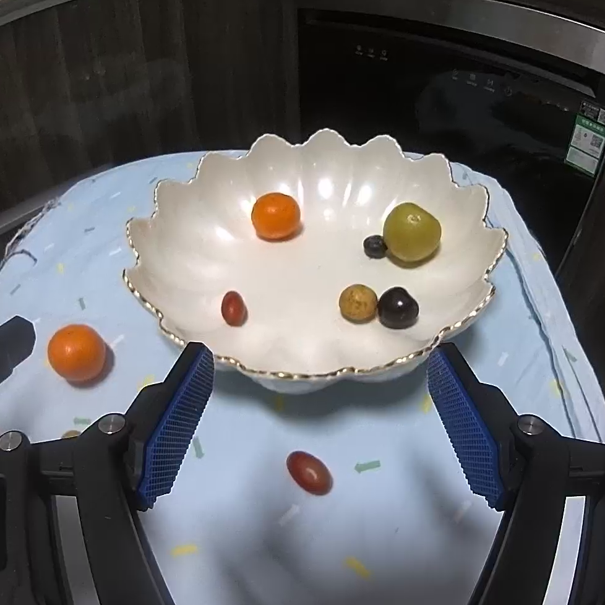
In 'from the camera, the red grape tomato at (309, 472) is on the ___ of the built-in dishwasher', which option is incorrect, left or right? right
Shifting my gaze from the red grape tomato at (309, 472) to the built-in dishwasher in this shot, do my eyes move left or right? right
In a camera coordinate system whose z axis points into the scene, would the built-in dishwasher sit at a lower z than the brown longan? no
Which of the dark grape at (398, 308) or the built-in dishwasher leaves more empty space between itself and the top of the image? the dark grape
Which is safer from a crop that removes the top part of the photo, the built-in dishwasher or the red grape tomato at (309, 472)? the red grape tomato
